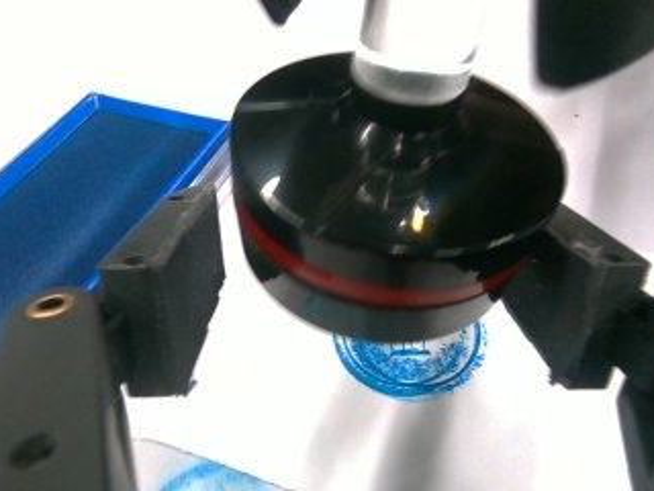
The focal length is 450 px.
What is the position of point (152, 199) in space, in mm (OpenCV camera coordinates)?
(-68, -18, 173)

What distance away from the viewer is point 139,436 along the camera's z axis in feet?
0.44

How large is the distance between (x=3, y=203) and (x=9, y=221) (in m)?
0.01

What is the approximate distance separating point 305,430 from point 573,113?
0.17 meters

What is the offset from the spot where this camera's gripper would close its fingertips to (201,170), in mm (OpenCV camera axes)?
(-57, -26, 74)

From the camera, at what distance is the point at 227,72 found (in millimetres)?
245

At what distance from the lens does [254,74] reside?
24.1cm

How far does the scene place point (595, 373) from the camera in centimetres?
6.8

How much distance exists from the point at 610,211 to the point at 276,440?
0.14 m

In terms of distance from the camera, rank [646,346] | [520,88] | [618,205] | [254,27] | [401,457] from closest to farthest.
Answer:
[646,346] → [401,457] → [618,205] → [520,88] → [254,27]

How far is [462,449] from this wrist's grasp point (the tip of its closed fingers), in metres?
0.07

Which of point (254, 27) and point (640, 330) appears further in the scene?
point (254, 27)

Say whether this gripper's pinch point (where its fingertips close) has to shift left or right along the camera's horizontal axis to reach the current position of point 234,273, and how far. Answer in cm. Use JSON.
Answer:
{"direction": "left", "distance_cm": 4.0}

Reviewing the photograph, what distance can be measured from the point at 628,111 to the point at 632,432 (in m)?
0.18

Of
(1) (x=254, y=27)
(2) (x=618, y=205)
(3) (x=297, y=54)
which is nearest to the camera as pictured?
(2) (x=618, y=205)

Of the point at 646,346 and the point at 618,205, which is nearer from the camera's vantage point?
the point at 646,346

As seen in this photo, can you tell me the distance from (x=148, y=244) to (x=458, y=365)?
0.342 ft

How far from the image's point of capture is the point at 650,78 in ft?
0.67

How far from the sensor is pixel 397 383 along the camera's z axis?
134 millimetres

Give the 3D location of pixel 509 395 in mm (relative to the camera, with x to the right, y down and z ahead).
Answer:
(54, 44, 129)

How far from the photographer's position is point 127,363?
0.200 feet

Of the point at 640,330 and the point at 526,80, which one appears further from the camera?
the point at 526,80

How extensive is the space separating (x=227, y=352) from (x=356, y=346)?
42mm

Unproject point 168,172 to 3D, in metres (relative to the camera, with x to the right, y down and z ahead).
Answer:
(-0.065, -0.030, 0.181)

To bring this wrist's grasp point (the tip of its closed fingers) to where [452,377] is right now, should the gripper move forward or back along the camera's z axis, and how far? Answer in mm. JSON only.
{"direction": "forward", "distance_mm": 26}

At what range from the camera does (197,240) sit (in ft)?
0.24

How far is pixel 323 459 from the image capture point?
0.12m
